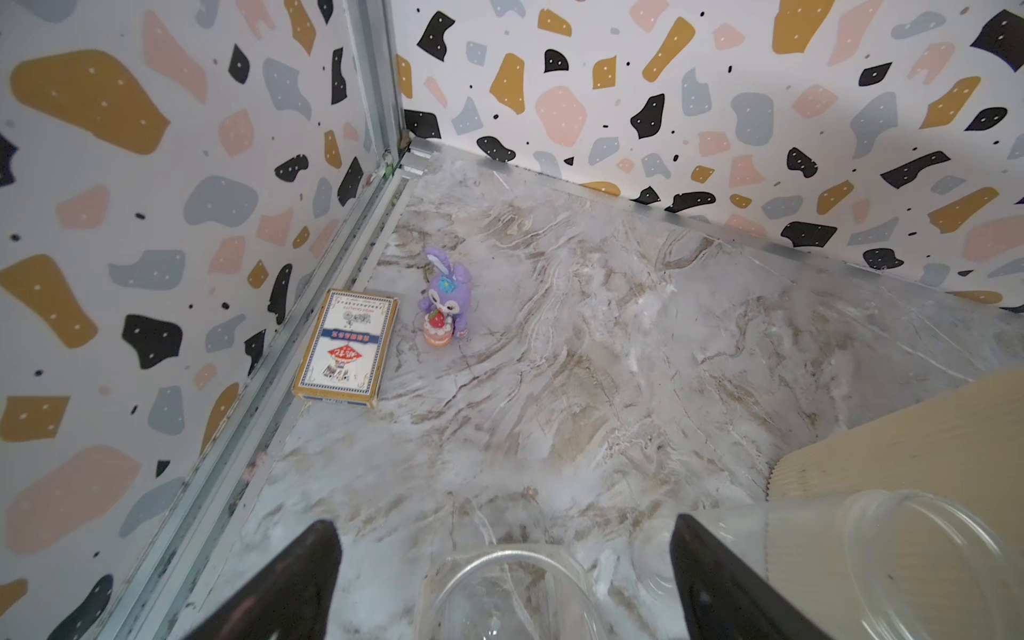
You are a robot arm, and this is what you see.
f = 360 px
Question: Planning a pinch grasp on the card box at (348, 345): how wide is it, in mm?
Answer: About 59 mm

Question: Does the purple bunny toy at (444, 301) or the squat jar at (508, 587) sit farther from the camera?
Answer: The purple bunny toy

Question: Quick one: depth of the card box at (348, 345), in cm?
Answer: About 28.8 cm

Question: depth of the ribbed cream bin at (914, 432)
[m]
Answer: About 0.200 m

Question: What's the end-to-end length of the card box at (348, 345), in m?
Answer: About 0.088 m

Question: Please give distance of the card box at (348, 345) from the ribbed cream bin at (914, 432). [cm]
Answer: About 36.7 cm

